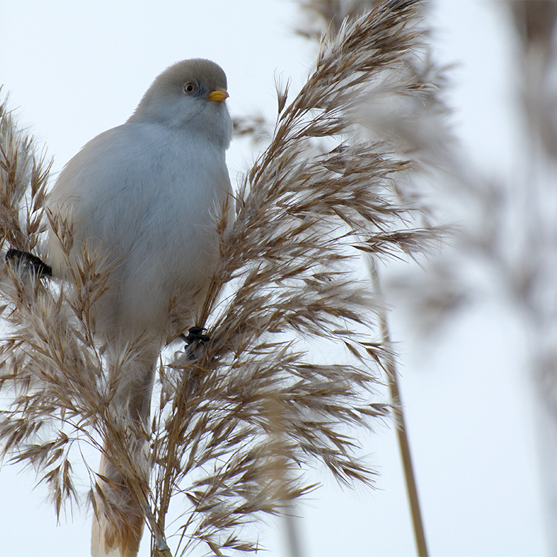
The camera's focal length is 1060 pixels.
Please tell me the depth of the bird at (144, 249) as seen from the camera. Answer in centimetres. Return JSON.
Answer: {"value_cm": 29.7}
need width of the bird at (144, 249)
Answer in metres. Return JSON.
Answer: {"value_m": 0.056}
